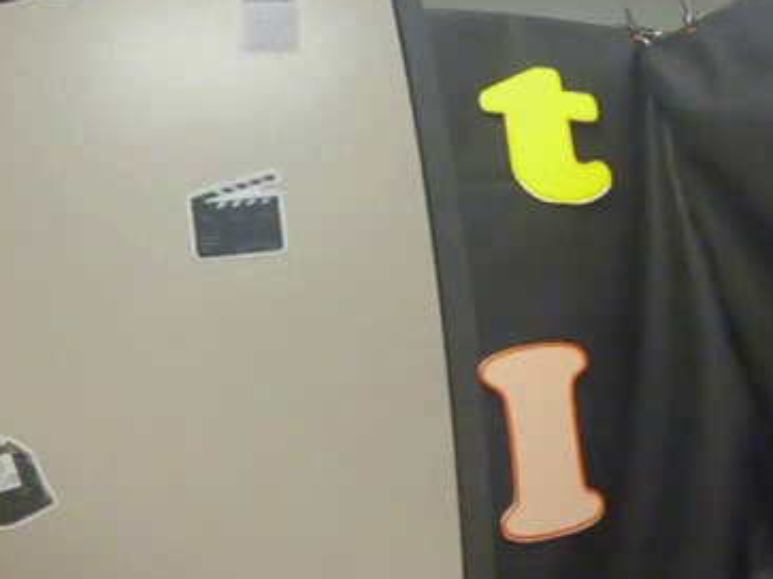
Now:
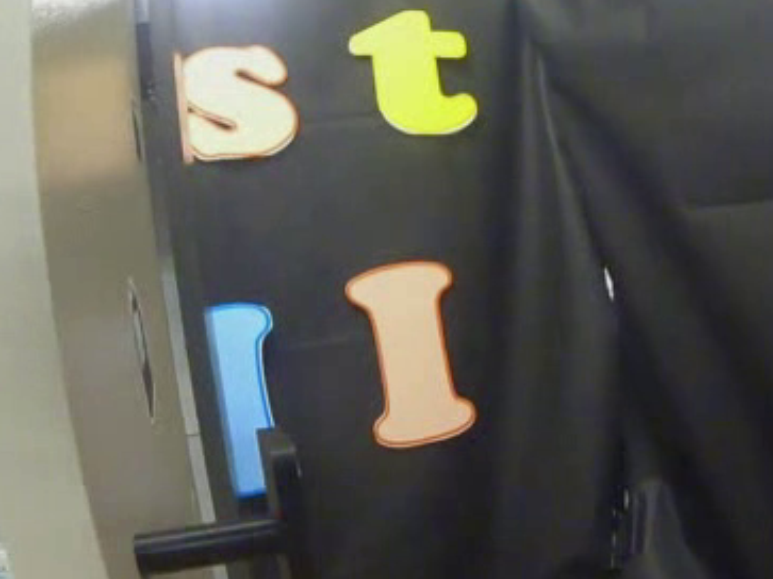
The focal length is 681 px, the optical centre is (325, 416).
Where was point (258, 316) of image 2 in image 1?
hidden
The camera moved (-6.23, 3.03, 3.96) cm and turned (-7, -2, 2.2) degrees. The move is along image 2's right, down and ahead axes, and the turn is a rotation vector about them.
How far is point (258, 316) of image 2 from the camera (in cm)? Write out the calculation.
Same point in image 1: hidden, so can't triangulate
Estimated depth ≈ 88.6 cm
